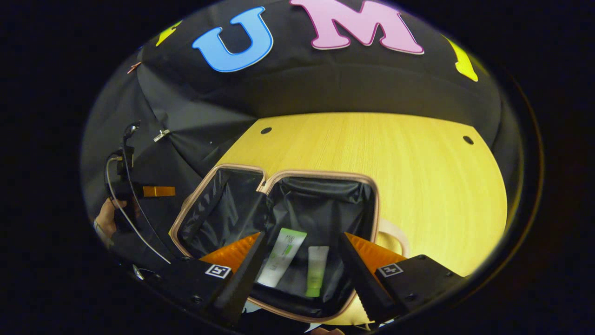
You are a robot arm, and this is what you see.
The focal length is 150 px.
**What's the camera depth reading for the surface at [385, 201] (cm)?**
That's 28 cm.

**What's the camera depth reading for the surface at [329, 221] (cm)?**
That's 25 cm.

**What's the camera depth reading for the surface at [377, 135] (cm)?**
That's 43 cm.

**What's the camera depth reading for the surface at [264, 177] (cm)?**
That's 30 cm.

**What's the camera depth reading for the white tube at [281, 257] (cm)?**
That's 22 cm.

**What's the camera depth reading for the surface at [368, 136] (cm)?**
That's 44 cm.

